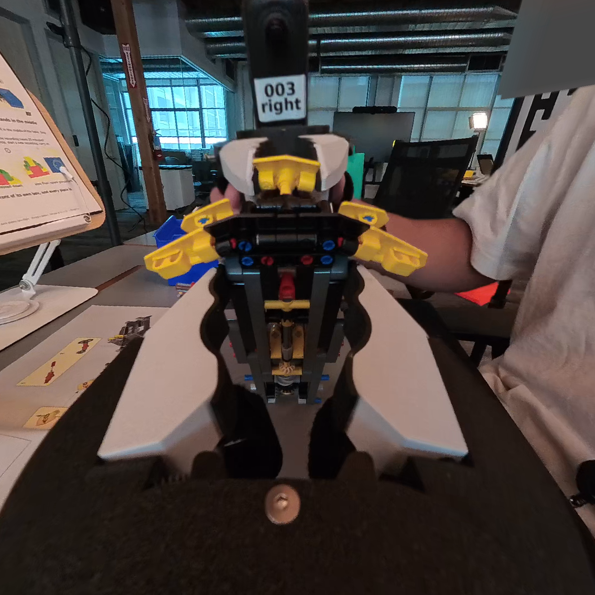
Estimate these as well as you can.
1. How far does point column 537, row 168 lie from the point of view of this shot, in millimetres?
324
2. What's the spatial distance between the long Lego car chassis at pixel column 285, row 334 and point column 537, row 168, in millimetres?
349
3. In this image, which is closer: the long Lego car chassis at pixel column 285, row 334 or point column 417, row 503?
point column 417, row 503
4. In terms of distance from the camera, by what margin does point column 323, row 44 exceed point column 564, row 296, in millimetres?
4808
